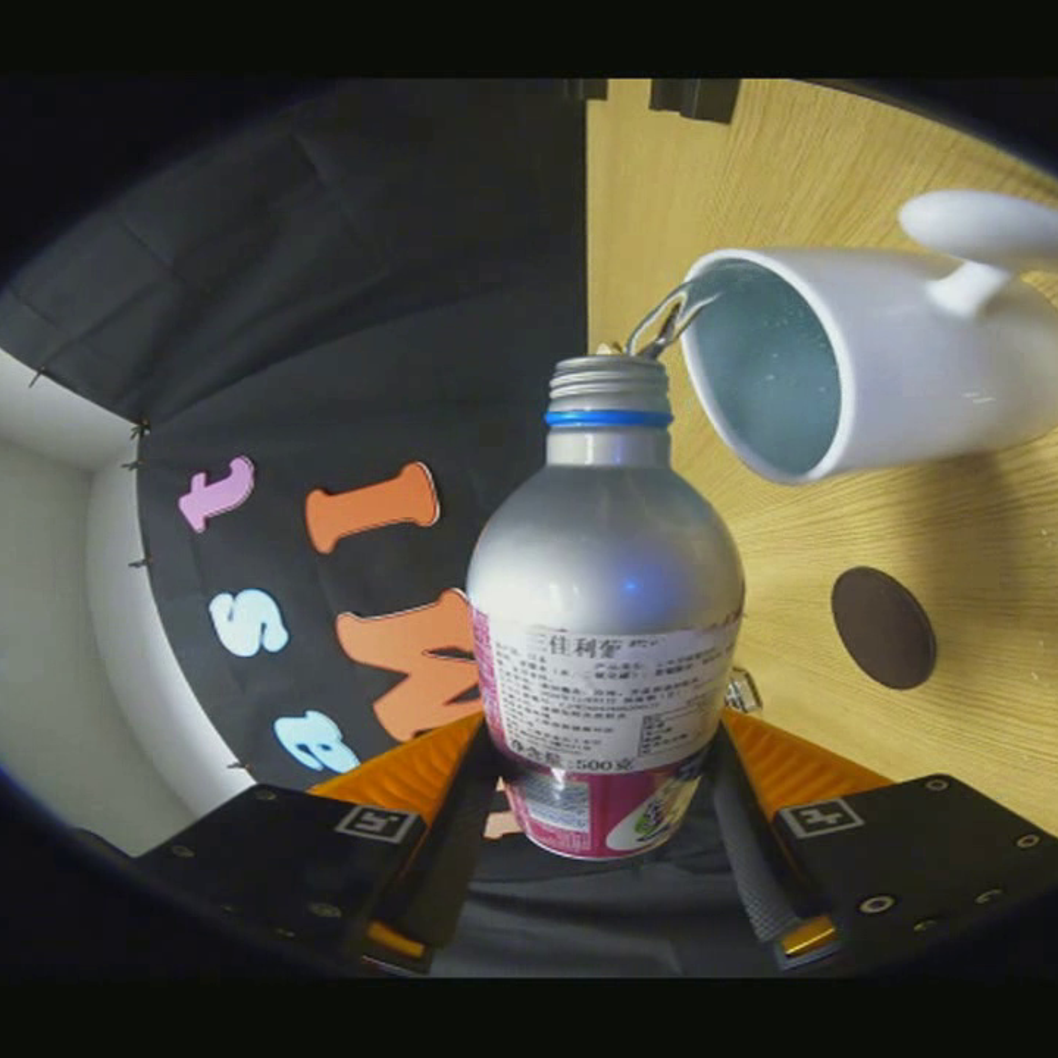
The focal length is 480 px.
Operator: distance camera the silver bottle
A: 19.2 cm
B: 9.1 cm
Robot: B
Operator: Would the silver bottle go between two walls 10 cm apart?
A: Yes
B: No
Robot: A
